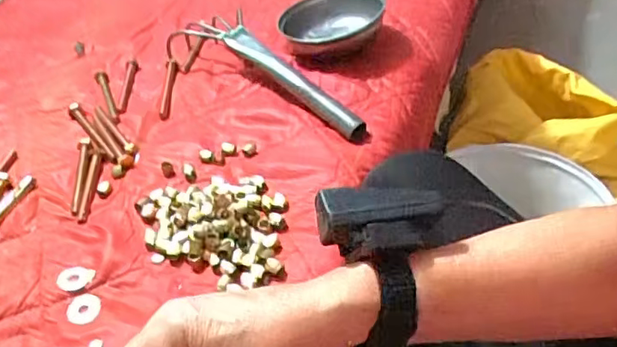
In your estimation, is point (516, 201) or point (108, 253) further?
point (516, 201)

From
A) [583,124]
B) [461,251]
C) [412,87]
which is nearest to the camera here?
[461,251]

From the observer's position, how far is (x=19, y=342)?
1.418ft

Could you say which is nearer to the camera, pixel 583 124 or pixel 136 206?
pixel 136 206

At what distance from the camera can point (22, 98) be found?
0.699 meters

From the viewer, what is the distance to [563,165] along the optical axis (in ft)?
2.604

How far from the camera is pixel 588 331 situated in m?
0.337

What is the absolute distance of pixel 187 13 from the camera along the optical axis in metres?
0.814

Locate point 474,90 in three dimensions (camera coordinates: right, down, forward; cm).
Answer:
(32.2, -16.1, 108.4)

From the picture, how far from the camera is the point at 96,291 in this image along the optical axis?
18.19 inches

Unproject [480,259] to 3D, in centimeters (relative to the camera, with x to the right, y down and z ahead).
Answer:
(9.6, 4.8, 31.4)

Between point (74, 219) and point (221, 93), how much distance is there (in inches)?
8.91

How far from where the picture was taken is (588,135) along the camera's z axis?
3.330 ft

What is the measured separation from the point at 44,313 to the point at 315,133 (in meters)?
0.299

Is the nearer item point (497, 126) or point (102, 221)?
point (102, 221)

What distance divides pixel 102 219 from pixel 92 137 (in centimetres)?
13.7

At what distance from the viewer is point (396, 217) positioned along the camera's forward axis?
1.011ft

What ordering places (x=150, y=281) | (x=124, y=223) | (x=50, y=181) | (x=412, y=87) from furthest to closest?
(x=412, y=87) > (x=50, y=181) > (x=124, y=223) > (x=150, y=281)

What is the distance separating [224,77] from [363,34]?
0.180 meters

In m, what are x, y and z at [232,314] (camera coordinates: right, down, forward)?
(-0.038, 0.070, 0.282)

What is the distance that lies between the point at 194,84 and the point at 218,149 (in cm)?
14.1

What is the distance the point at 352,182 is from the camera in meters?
0.532

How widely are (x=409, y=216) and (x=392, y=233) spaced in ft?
0.048
